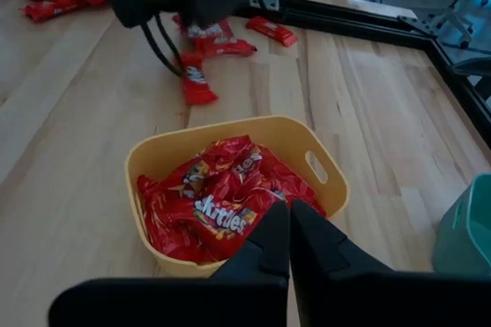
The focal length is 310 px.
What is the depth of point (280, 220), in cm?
8.7
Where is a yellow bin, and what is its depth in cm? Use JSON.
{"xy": [277, 131], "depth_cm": 28.1}
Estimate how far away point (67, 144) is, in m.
0.285
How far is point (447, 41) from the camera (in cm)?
278.0
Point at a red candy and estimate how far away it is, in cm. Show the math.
Pixel: (258, 23)
Endpoints: (250, 20), (296, 41)
Size in the image = sqrt((296 - 250)^2 + (41 - 20)^2) = 51 px
True size: about 8.2 cm
Depth = focal length * true size / size in the image = 310 * 8.2 / 51 = 49.8 cm
